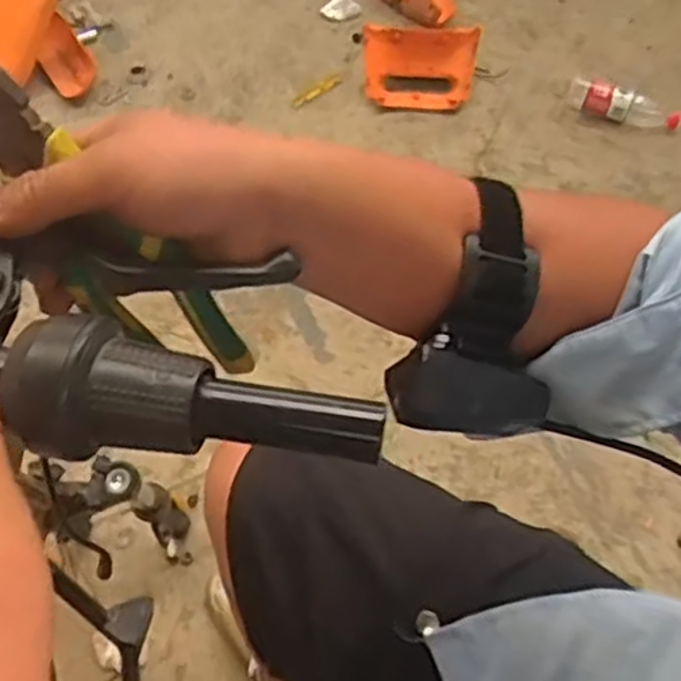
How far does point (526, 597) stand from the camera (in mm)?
560

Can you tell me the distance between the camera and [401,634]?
54.6cm

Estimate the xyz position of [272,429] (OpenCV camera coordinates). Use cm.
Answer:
(-2.4, 3.0, 29.8)

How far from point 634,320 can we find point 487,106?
1464 mm

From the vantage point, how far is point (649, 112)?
168.6 cm

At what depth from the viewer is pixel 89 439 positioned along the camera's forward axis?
0.295 meters

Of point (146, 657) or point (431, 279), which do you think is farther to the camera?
point (146, 657)

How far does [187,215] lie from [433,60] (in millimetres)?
1556

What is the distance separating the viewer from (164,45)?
6.074 ft

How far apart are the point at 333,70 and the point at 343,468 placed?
142.1cm

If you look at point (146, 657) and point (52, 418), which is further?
point (146, 657)

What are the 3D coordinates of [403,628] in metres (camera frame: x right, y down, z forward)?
(0.039, 0.179, 0.551)

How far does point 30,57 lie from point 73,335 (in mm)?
1708

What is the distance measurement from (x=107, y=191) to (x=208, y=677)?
869 mm

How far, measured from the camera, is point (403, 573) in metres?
0.565

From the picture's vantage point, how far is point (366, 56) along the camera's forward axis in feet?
5.767

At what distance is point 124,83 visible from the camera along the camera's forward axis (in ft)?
5.920

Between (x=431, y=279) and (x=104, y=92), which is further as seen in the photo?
(x=104, y=92)

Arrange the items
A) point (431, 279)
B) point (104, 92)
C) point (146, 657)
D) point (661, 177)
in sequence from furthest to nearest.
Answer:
point (104, 92) → point (661, 177) → point (146, 657) → point (431, 279)

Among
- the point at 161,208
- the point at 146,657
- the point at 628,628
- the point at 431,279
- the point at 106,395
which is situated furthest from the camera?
the point at 146,657

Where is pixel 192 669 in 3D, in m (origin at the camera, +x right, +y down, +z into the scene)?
(-0.182, 0.396, 1.060)

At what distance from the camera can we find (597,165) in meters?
1.666

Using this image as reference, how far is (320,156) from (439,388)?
0.369ft
